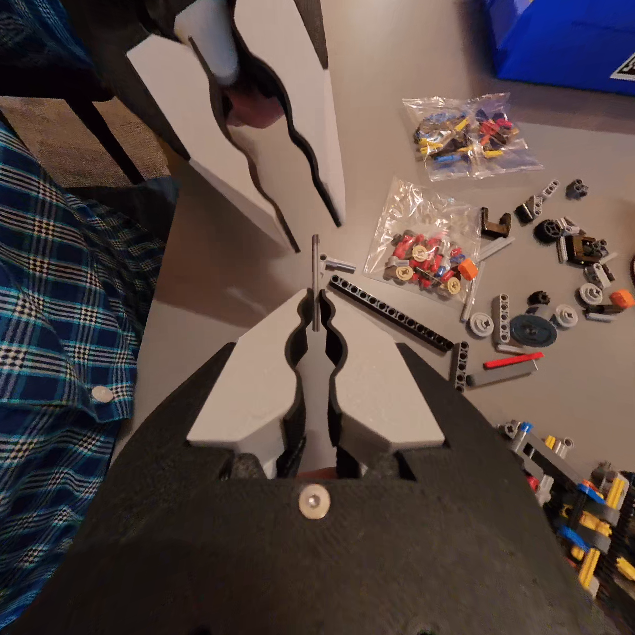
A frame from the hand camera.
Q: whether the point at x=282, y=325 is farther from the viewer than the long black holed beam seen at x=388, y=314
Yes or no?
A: no
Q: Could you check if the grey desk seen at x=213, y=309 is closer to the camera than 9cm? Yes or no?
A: no
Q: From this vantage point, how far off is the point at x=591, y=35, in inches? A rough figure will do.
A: 10in
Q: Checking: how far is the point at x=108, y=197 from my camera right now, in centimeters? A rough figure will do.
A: 29cm
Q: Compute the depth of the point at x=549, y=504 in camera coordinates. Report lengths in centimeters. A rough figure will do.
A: 17cm
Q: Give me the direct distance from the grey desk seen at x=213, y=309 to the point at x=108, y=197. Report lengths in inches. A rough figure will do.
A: 9in
